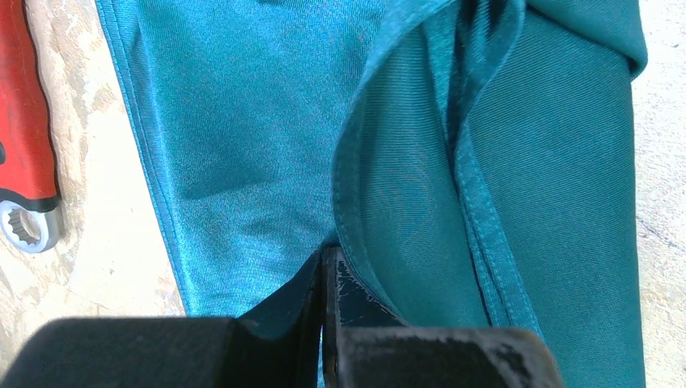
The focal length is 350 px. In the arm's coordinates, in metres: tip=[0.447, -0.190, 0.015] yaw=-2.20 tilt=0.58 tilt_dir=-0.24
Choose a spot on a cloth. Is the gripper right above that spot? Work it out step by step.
Cloth: at (404, 128)
Where the gripper would land: (330, 256)
Offset right in the picture ~ 0.029 m
Offset up in the picture ~ 0.055 m
Picture right, in the arm's axes = (cos(yaw), sin(yaw)) = (cos(-2.20), sin(-2.20)) = (-0.589, -0.808)
Picture up, in the arm's axes = (-sin(yaw), cos(yaw)) = (0.808, -0.589)
Move = offset right * picture right + offset up * picture up = 0.029 * (-0.589, -0.808) + 0.055 * (0.808, -0.589) = (0.027, -0.056) m
New position = tip + move = (0.447, -0.190) + (0.027, -0.056) = (0.474, -0.246) m
Length of the move = sqrt(0.027**2 + (-0.056)**2) = 0.062 m
Lined up (within 0.02 m)? 0.062 >= 0.02, so no
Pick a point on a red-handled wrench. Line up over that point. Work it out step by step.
Red-handled wrench: at (29, 193)
Where the gripper would land: (330, 256)
Offset right in the picture ~ -0.149 m
Offset up in the picture ~ 0.019 m
Picture right, in the arm's axes = (cos(yaw), sin(yaw)) = (cos(-2.20), sin(-2.20)) = (-0.589, -0.808)
Picture up, in the arm's axes = (-sin(yaw), cos(yaw)) = (0.808, -0.589)
Move = offset right * picture right + offset up * picture up = -0.149 * (-0.589, -0.808) + 0.019 * (0.808, -0.589) = (0.103, 0.109) m
New position = tip + move = (0.447, -0.190) + (0.103, 0.109) = (0.550, -0.081) m
Length of the move = sqrt(0.103**2 + 0.109**2) = 0.150 m
Already lined up (within 0.02 m)? 0.150 >= 0.02, so no
